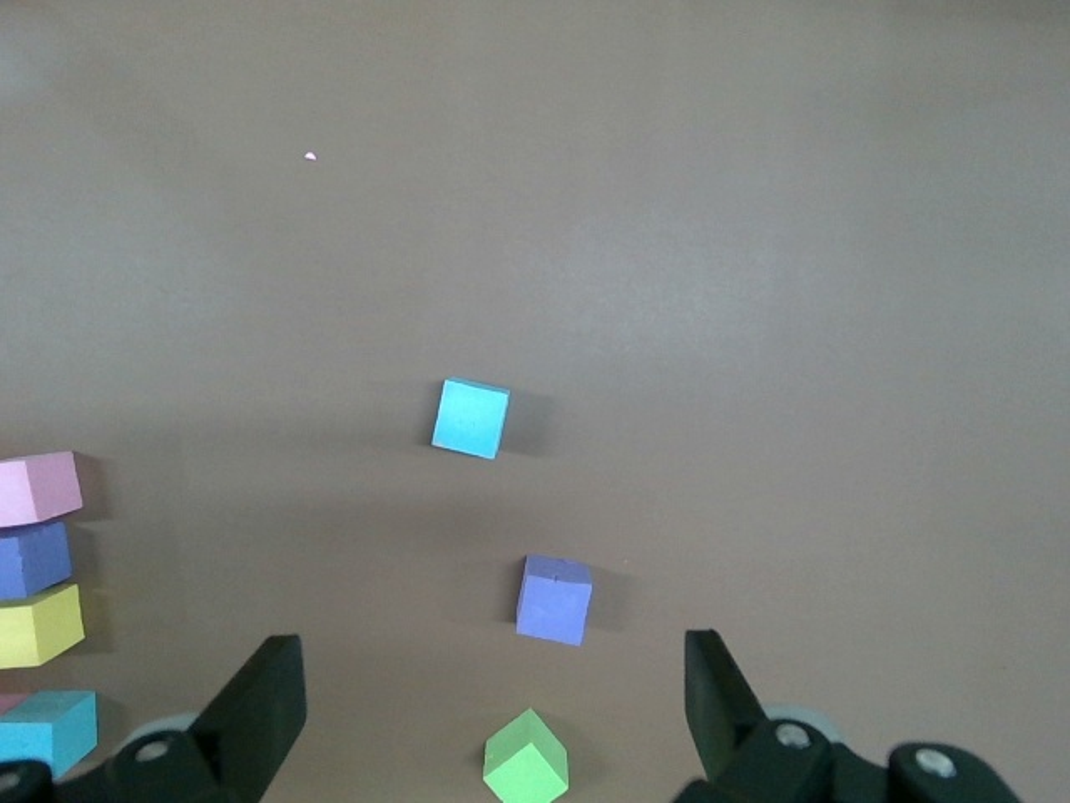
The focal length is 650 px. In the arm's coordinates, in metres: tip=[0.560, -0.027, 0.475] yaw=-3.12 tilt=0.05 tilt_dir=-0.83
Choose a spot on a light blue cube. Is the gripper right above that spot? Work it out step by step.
Light blue cube: pixel (470, 417)
Going straight down, the gripper lands at: (541, 428)
Gap right in the picture ~ -0.062 m
Gap up in the picture ~ 0.017 m
Picture right, in the arm's axes = (cos(yaw), sin(yaw)) = (cos(-3.12), sin(-3.12)) = (-1.000, -0.022)
Picture up, in the arm's axes = (-sin(yaw), cos(yaw)) = (0.022, -1.000)
Move = gap right * picture right + gap up * picture up = -0.062 * (-1.000, -0.022) + 0.017 * (0.022, -1.000) = (0.062, -0.016) m
Goal = tip + move = (0.560, -0.027) + (0.062, -0.016) = (0.622, -0.043) m
Length of the move = sqrt(0.062**2 + (-0.016)**2) = 0.064 m
Lined up (within 0.02 m)? 0.064 >= 0.02, so no
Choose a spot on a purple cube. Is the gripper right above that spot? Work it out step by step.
Purple cube: pixel (554, 598)
Going straight down, the gripper lands at: (541, 428)
Gap right in the picture ~ 0.012 m
Gap up in the picture ~ -0.150 m
Picture right, in the arm's axes = (cos(yaw), sin(yaw)) = (cos(-3.12), sin(-3.12)) = (-1.000, -0.022)
Picture up, in the arm's axes = (-sin(yaw), cos(yaw)) = (0.022, -1.000)
Move = gap right * picture right + gap up * picture up = 0.012 * (-1.000, -0.022) + (-0.150) * (0.022, -1.000) = (-0.015, 0.150) m
Goal = tip + move = (0.560, -0.027) + (-0.015, 0.150) = (0.545, 0.123) m
Length of the move = sqrt((-0.015)**2 + 0.150**2) = 0.151 m
Lined up (within 0.02 m)? 0.151 >= 0.02, so no
